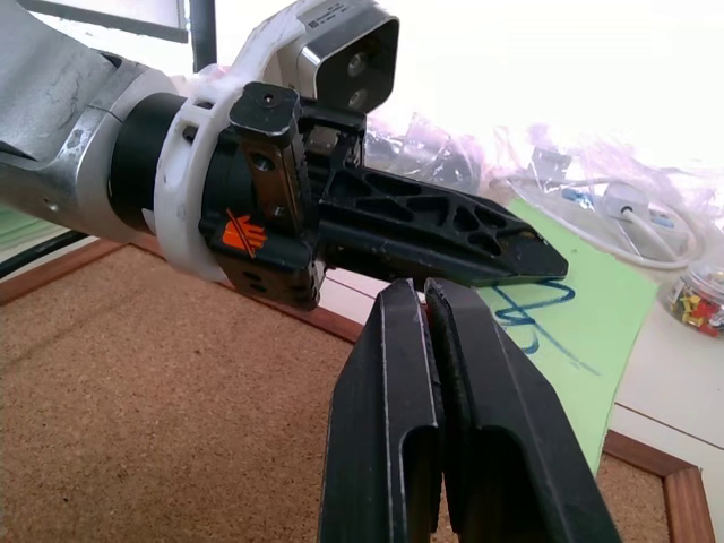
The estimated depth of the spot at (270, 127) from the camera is 105 mm.
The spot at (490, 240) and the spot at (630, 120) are 440 mm apart.
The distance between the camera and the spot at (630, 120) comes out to 472 mm.
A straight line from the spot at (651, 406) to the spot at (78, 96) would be 338 mm long.
